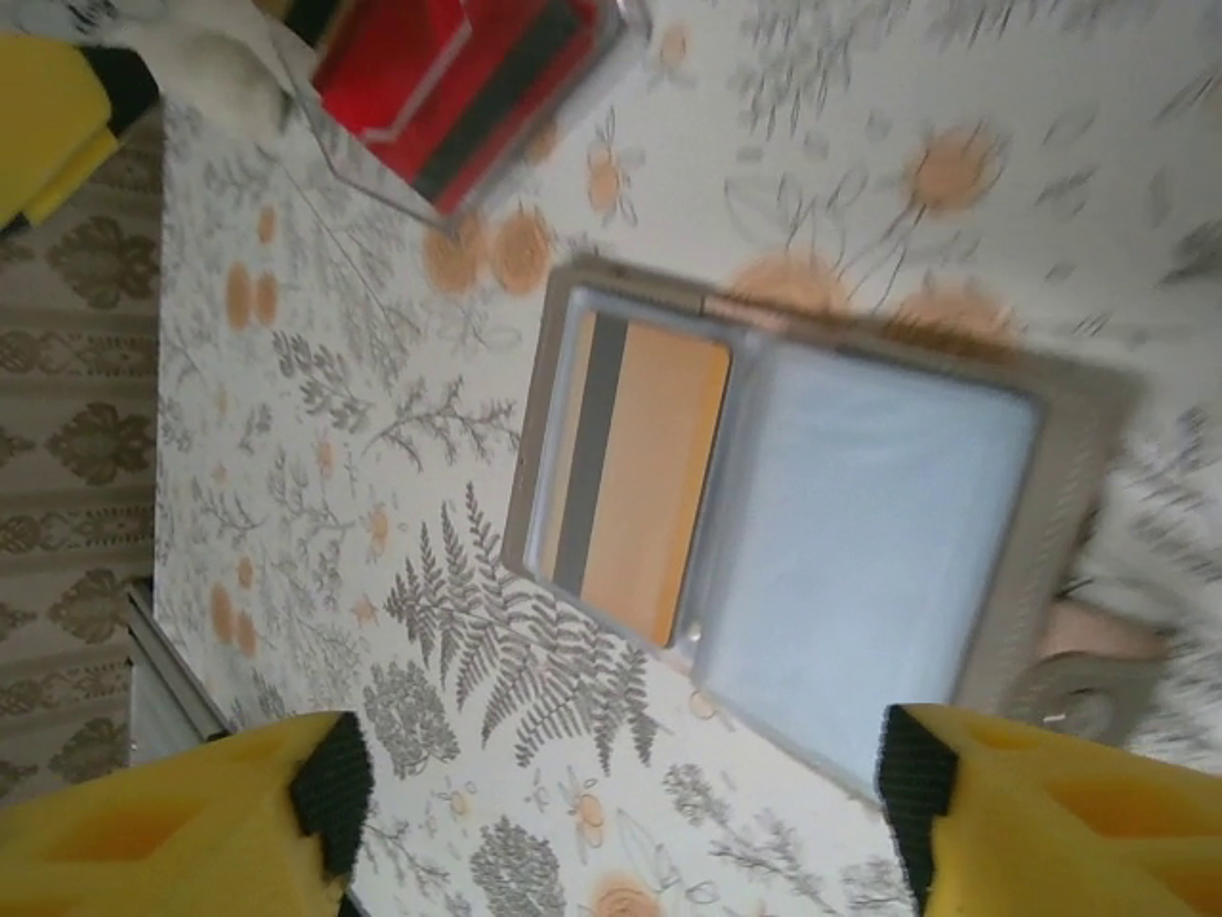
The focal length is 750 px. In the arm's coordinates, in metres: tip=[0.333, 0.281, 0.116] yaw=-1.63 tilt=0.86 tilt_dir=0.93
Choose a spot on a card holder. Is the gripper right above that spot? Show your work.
Card holder: at (1062, 537)
Going straight down, the gripper lands at: (917, 616)
Offset right in the image ~ 0.027 m
Offset up in the image ~ 0.019 m
Image right, in the arm's axes = (cos(yaw), sin(yaw)) = (cos(-1.63), sin(-1.63)) = (-0.059, -0.998)
Image up, in the arm's axes = (-sin(yaw), cos(yaw)) = (0.998, -0.059)
Move = offset right * image right + offset up * image up = 0.027 * (-0.059, -0.998) + 0.019 * (0.998, -0.059) = (0.017, -0.028) m
Target = tip + move = (0.333, 0.281) + (0.017, -0.028) = (0.350, 0.253) m
Distance to move = sqrt(0.017**2 + (-0.028)**2) = 0.033 m
Lined up (within 0.02 m)? 0.033 >= 0.02, so no
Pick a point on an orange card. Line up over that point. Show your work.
Orange card: at (659, 478)
Going straight down, the gripper lands at: (917, 616)
Offset right in the image ~ -0.070 m
Offset up in the image ~ 0.029 m
Image right, in the arm's axes = (cos(yaw), sin(yaw)) = (cos(-1.63), sin(-1.63)) = (-0.059, -0.998)
Image up, in the arm's axes = (-sin(yaw), cos(yaw)) = (0.998, -0.059)
Move = offset right * image right + offset up * image up = -0.070 * (-0.059, -0.998) + 0.029 * (0.998, -0.059) = (0.033, 0.068) m
Target = tip + move = (0.333, 0.281) + (0.033, 0.068) = (0.366, 0.349) m
Distance to move = sqrt(0.033**2 + 0.068**2) = 0.076 m
Already lined up (within 0.02 m)? 0.076 >= 0.02, so no
